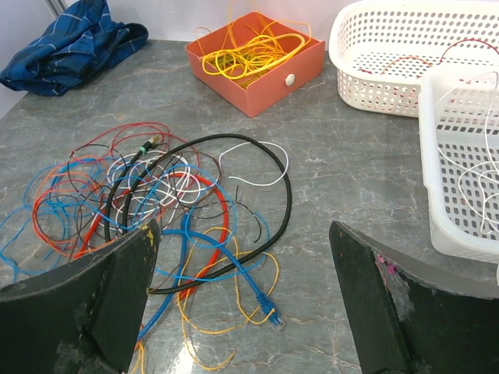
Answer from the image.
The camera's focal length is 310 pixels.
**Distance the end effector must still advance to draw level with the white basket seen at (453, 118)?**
0.276 metres

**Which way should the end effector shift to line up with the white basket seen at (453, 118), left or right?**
Right

